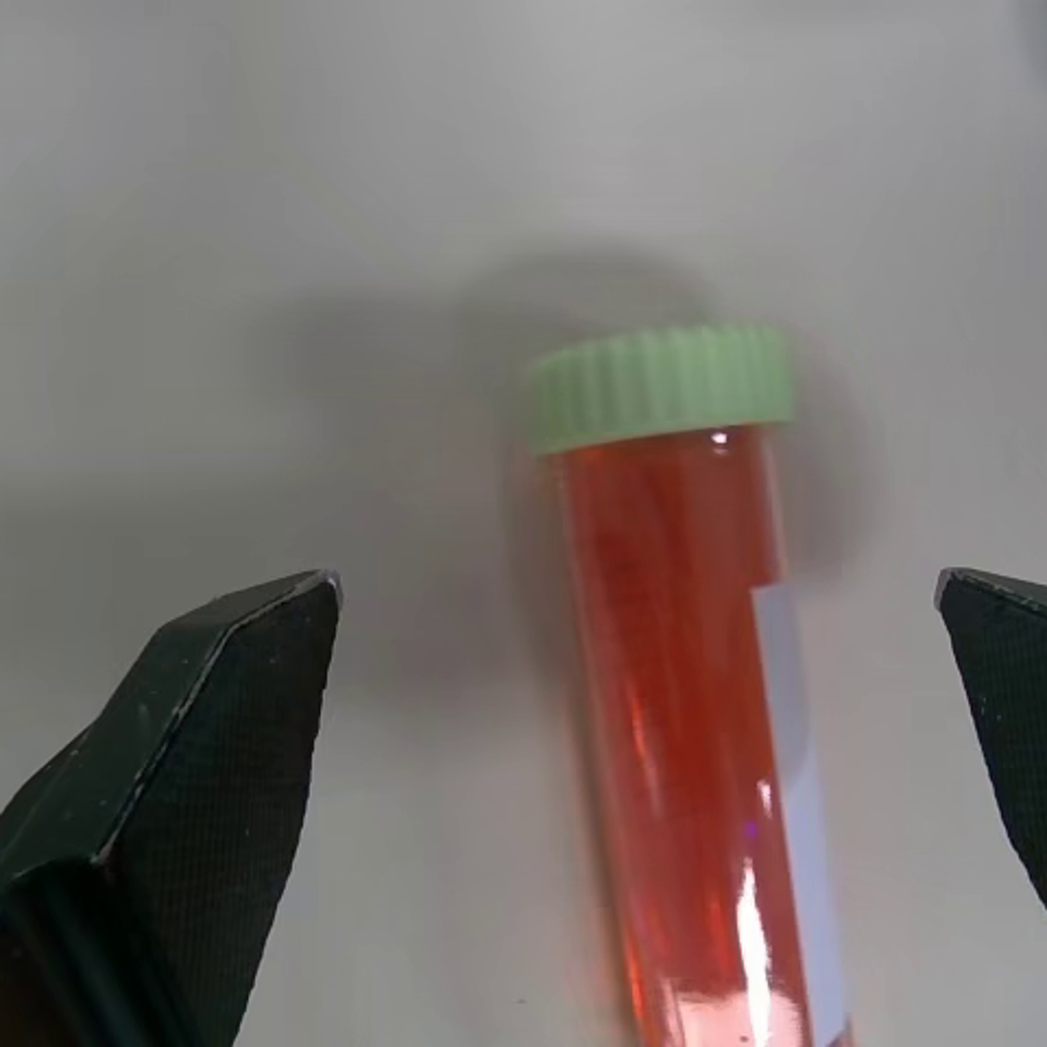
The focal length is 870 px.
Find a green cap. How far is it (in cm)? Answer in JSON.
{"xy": [646, 382], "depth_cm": 10.3}
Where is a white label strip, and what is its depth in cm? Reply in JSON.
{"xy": [773, 600], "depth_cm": 11.8}
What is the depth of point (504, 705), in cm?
12.5
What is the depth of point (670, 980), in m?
0.115
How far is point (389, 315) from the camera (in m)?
0.122
